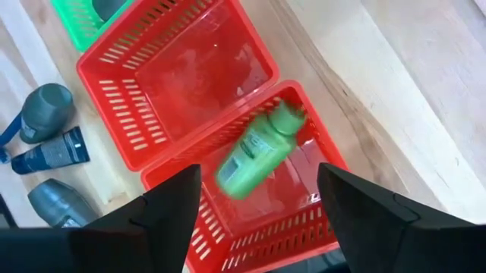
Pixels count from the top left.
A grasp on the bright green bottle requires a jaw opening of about 37 mm.
